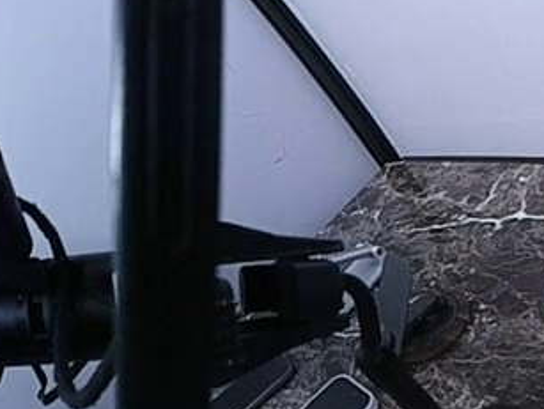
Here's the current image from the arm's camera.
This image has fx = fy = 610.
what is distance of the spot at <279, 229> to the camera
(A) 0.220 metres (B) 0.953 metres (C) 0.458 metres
B
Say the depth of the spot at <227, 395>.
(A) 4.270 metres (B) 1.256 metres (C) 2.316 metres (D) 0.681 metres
D
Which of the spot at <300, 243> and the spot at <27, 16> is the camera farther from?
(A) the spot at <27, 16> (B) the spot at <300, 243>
A
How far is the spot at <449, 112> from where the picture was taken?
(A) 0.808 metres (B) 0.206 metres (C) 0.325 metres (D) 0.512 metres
A
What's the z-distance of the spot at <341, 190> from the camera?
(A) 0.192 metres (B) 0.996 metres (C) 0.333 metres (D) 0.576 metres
B
